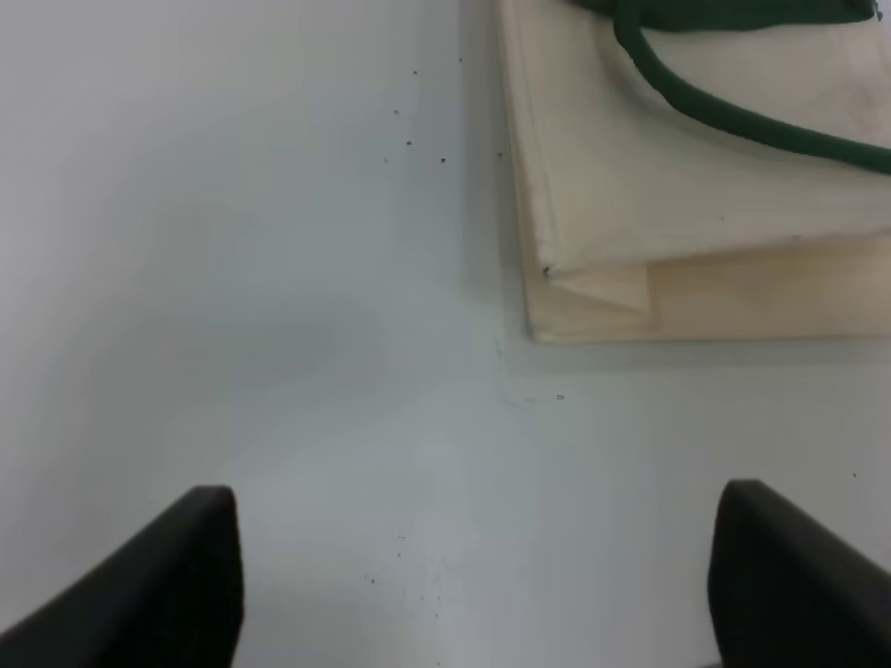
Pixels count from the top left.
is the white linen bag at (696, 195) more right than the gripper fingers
yes
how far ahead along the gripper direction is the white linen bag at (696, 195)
250 mm
